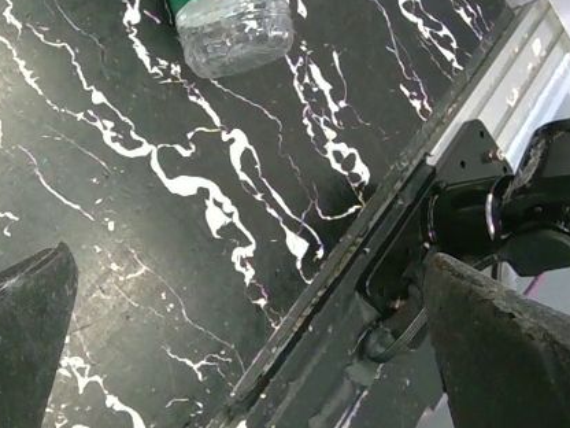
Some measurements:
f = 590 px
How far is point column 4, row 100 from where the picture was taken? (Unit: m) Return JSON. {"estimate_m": 0.290}
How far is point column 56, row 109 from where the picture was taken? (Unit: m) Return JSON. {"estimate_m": 0.305}
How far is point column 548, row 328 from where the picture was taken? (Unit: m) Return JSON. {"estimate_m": 0.095}
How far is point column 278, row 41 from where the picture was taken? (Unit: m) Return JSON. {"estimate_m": 0.331}
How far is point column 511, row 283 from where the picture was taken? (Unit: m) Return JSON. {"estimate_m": 0.518}
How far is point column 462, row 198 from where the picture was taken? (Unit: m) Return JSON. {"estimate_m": 0.434}
